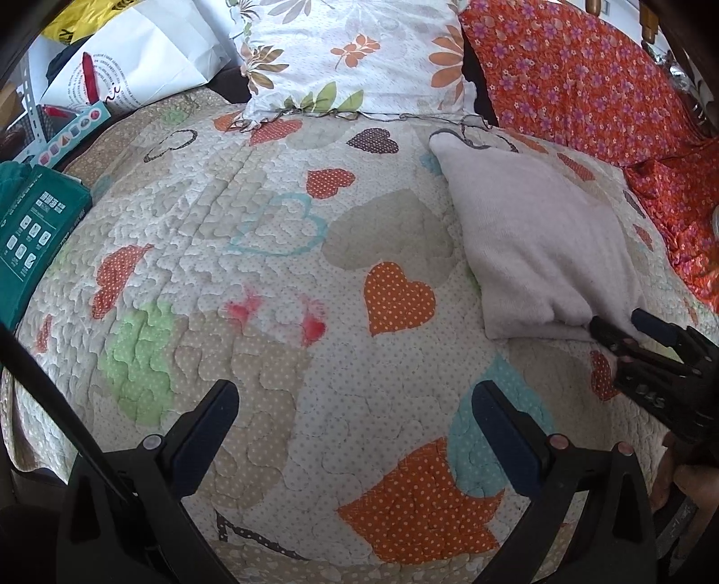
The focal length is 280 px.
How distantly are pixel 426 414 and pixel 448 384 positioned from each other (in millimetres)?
25

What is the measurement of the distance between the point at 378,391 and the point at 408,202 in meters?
0.191

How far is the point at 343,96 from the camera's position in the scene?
1.178 ft

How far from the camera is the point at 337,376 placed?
16.1 cm

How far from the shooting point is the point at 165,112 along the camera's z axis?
1.311 ft

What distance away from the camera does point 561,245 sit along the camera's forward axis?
171 mm

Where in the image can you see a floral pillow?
[354, 54]

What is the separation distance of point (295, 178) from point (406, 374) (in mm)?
247

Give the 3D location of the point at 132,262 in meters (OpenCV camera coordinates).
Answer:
(-0.223, -0.039, 0.207)

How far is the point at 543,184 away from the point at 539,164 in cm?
6.6

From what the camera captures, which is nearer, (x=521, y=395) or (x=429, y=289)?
(x=521, y=395)

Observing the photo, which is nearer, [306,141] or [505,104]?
[306,141]

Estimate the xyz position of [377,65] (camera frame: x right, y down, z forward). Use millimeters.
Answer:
(34, -374, 318)

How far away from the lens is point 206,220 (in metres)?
0.246

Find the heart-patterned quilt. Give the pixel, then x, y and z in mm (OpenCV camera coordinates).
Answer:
(269,314), at (-60, 9, 185)

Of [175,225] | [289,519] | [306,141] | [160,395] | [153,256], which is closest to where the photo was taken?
[289,519]

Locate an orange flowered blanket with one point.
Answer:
(597,81)

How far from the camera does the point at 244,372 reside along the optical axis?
159 millimetres

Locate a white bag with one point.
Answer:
(134,67)

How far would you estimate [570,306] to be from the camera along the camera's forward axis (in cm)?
14.7

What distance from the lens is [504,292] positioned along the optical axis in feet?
0.524

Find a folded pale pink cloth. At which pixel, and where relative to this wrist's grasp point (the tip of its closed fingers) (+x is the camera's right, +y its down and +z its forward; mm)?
(534, 242), offset (131, -78, 39)

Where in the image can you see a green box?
(32,234)
